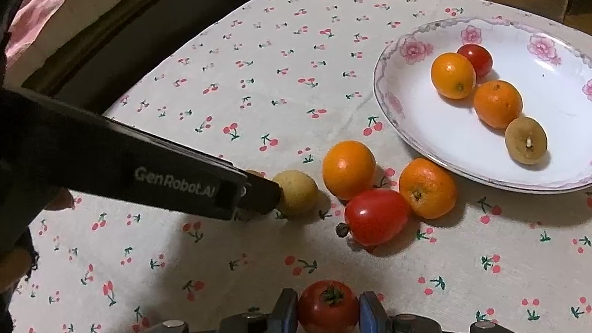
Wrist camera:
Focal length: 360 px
Input: If this were one lens of a stereo pair, which would show the smaller disparity between left and right images: the pale longan or the small red tomato at (x=328, y=310)?
A) the small red tomato
B) the pale longan
Output: B
Input: If the small red tomato at (x=328, y=310) were perfectly sharp in this shot, would any blur on the pale longan come from it being behind the focus or in front of the focus?
A) behind the focus
B) in front of the focus
Output: A
Input: If the photo is cropped starting at the lower edge, would the small red tomato at (x=328, y=310) be removed before the pale longan?
A) yes
B) no
Output: A
